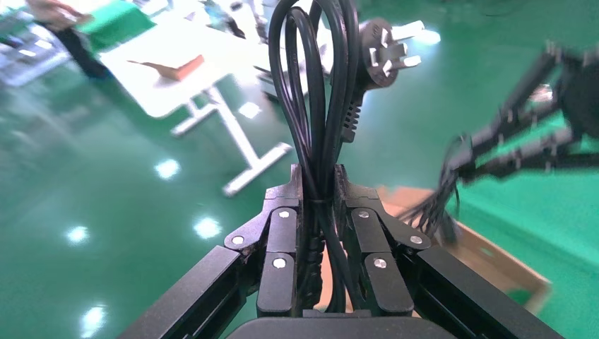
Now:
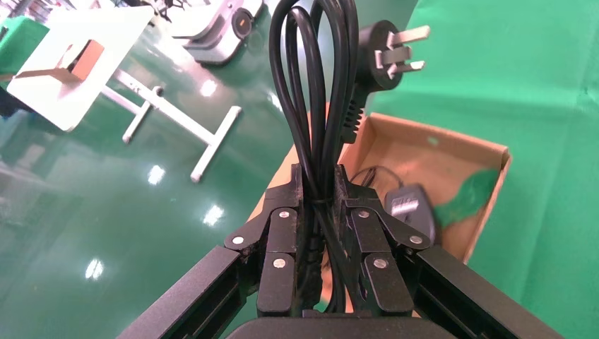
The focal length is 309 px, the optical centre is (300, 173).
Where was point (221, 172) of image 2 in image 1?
[251, 196]
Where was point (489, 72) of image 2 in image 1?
[543, 212]
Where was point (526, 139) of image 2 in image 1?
[563, 277]
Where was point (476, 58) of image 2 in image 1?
[534, 196]
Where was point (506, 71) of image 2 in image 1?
[557, 216]
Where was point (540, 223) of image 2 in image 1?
out of view
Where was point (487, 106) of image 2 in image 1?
[535, 239]
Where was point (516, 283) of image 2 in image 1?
out of view
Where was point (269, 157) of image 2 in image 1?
hidden
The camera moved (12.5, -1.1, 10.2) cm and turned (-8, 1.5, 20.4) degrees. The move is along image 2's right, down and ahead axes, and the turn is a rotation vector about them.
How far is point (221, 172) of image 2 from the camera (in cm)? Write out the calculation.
In image 1: (251, 196)
Lens distortion: small
Corrected for the turn = (251, 196) rotated by (8, -1.5, -20.4) degrees = (247, 171)
Parallax in x = 247 - 221 = 26 px
Pixels from centre = 247 - 300 = -53 px
Depth = (focal length * move right - pixels from centre * move ahead) / parallax = (309 * 12.5 - (-53) * 10.2) / 26 = (3862.5 - (-540.6)) / 26 = 4403.1 / 26 = 169.4 cm
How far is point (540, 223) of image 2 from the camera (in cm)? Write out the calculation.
In image 1: out of view, so can't triangulate
Depth by eye: about 34.1 cm
